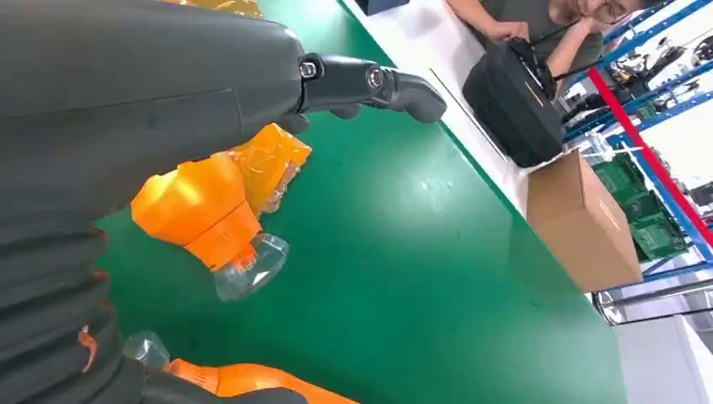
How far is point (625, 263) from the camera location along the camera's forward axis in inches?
25.62

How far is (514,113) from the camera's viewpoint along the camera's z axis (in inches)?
30.64

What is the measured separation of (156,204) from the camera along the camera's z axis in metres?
0.23

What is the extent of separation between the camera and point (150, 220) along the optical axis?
23.6cm
